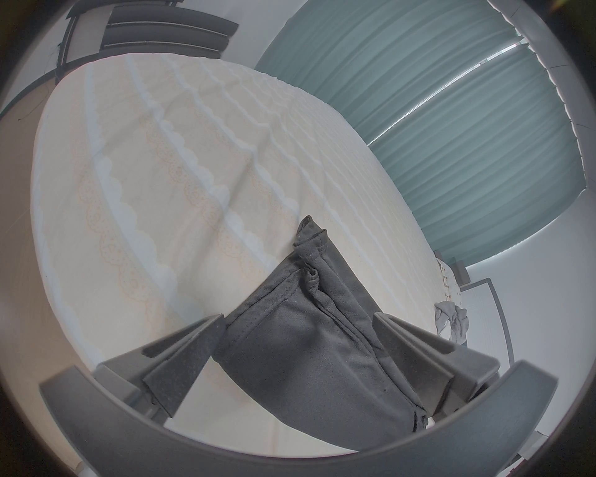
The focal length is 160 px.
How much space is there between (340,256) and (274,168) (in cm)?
14.7

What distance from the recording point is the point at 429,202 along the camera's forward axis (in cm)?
124.4

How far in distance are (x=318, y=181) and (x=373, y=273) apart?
7.49 inches

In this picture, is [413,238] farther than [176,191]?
Yes

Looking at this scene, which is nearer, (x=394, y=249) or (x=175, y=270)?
(x=175, y=270)

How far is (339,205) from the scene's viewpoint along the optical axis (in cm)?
28.3

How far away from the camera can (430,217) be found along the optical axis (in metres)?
1.30

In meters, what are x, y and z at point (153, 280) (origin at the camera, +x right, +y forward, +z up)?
(-0.094, 0.082, -0.027)

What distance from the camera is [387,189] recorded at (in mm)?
687

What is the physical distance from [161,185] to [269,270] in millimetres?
121

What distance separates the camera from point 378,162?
93.1 cm

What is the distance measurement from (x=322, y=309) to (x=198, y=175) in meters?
0.18

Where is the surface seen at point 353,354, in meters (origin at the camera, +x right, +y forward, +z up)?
(0.061, 0.148, -0.127)

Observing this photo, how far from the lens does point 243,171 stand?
0.544 feet

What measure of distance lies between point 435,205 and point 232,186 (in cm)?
177.2

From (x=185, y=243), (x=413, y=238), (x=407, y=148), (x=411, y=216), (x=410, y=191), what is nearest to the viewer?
(x=185, y=243)

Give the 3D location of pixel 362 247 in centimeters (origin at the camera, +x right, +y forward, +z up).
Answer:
(11.6, 27.7, -1.6)

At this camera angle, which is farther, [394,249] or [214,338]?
[394,249]

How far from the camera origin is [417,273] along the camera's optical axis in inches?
18.68

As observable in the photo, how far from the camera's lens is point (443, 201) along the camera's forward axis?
1.17 m

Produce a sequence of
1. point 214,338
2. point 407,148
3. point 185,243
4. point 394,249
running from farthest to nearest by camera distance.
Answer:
point 407,148 → point 394,249 → point 185,243 → point 214,338

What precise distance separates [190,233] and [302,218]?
130 millimetres

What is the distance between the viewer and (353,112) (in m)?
1.22
